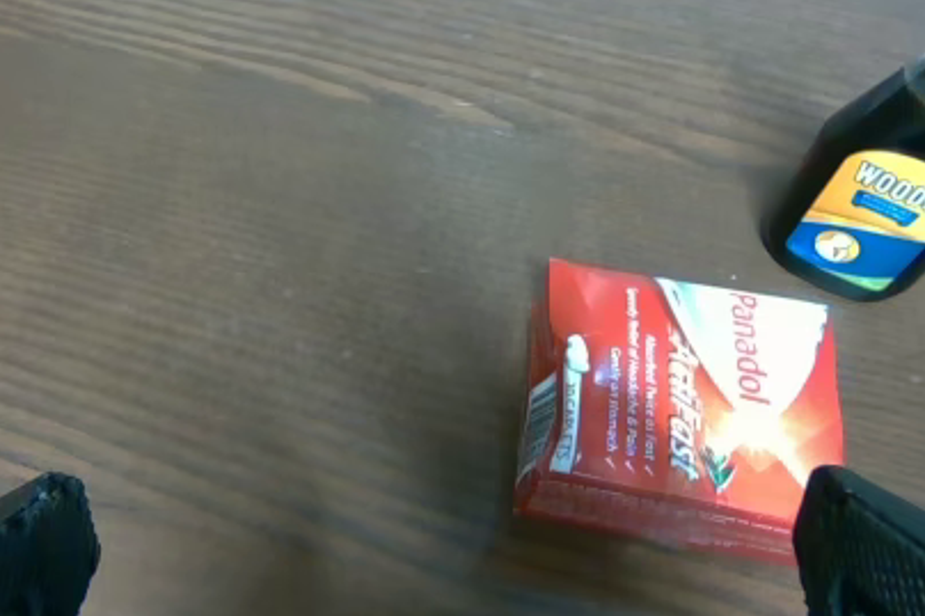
**Question:** Where would the red box @ 683,420 land, top or bottom, once the image is given a quarter-turn counterclockwise?
**Answer:** Top.

**Question:** To find the bottle @ 896,184 in a copy of this photo rotated 180 degrees, should you look on the right or left?
**Answer:** Left.

**Question:** Gust hitting the bottle @ 896,184 on its outward-facing side: would it move right or left in the photo?
**Answer:** Left.

